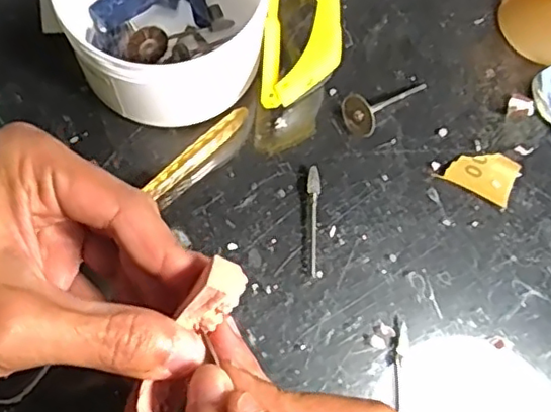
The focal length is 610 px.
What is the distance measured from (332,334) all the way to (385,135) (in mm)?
102

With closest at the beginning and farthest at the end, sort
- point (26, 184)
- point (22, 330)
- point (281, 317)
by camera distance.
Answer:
point (22, 330), point (26, 184), point (281, 317)

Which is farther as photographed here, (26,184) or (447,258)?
(447,258)

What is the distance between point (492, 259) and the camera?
0.294m

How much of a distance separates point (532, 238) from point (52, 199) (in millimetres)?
220

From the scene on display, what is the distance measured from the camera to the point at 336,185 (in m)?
0.297

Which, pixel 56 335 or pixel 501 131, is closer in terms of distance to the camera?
pixel 56 335

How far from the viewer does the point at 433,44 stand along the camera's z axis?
12.82 inches

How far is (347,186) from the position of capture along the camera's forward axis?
11.75 inches

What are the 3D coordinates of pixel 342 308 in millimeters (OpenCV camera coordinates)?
(30, 47, 281)

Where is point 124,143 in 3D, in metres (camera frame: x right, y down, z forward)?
(-0.074, -0.031, 0.298)

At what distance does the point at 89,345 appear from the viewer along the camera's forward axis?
0.186m

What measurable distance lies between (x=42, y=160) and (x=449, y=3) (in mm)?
235

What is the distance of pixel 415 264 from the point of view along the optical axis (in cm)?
29.0

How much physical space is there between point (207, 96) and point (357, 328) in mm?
129

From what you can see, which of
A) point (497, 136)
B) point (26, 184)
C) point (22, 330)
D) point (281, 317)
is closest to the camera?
point (22, 330)

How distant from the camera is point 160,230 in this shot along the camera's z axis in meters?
0.207

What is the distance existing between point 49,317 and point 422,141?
20.1 centimetres

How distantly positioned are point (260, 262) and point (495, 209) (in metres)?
0.118

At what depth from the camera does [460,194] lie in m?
0.303

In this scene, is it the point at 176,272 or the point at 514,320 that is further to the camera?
the point at 514,320

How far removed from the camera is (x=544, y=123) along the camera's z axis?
0.317m

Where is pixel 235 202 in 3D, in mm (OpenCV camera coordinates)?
(-19, -2, 290)
